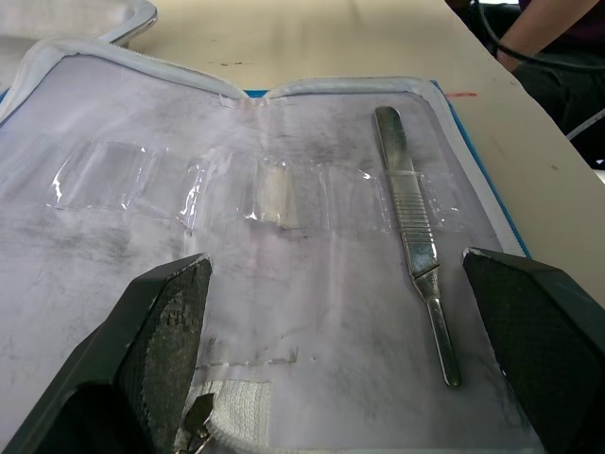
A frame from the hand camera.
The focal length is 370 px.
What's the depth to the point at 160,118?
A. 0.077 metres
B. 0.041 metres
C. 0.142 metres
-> C
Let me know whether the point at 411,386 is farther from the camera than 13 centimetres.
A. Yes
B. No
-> B
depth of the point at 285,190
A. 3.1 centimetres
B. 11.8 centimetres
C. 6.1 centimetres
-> B
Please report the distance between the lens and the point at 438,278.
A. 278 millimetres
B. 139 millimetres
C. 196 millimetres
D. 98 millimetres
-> D
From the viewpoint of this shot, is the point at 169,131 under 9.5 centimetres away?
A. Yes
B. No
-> B
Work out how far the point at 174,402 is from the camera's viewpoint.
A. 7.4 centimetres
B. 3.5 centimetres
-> A
